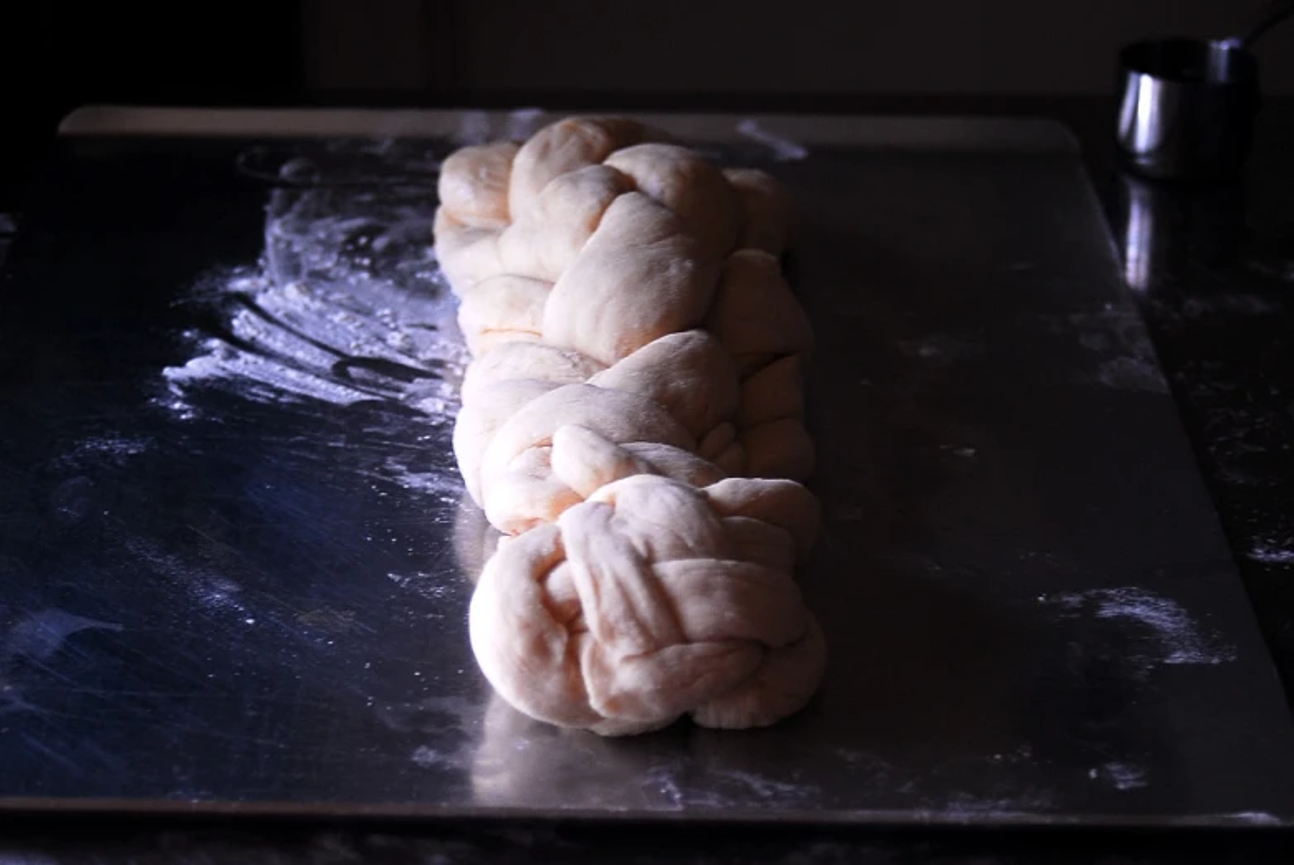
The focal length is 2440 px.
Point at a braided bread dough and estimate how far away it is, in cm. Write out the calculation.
Position in the image: (629, 430)
Opposite edges: (589, 118), (669, 723)
Size in the image = sqrt((669 - 589)^2 + (723 - 118)^2) = 610 px
True size ≈ 21.2 cm
Depth = focal length * true size / size in the image = 2440 * 21.2 / 610 = 84.8 cm
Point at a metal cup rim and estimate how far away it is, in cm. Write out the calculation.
Position in the image: (1188, 48)
Opposite edges: (1119, 55), (1256, 66)
Size in the image = sqrt((1256 - 1119)^2 + (66 - 55)^2) = 137 px
True size ≈ 6.4 cm
Depth = focal length * true size / size in the image = 2440 * 6.4 / 137 = 114.0 cm
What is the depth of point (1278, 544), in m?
0.867
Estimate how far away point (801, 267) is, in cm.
104.5
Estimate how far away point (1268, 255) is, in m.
1.061
